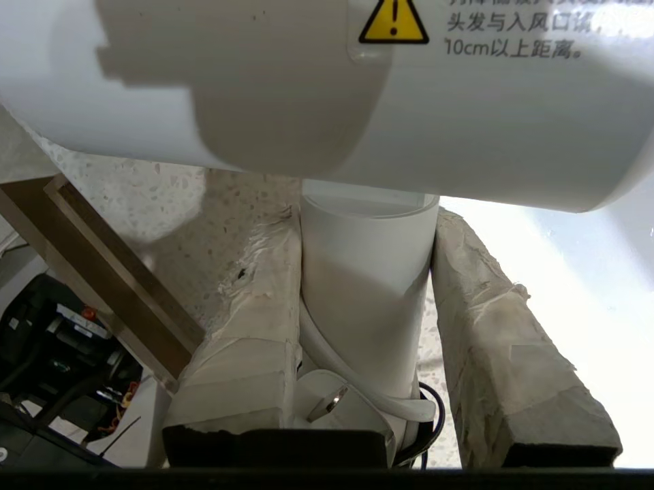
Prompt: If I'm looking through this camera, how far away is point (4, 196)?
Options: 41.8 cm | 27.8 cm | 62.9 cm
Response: 62.9 cm

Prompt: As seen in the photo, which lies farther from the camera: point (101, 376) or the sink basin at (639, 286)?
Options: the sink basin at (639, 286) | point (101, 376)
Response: point (101, 376)

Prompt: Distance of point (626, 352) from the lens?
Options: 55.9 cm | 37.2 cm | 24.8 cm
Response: 37.2 cm

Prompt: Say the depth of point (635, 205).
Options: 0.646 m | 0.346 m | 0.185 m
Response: 0.346 m

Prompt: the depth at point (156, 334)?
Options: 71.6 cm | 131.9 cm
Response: 71.6 cm

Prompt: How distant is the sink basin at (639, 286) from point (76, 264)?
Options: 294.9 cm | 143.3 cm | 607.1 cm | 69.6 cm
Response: 69.6 cm

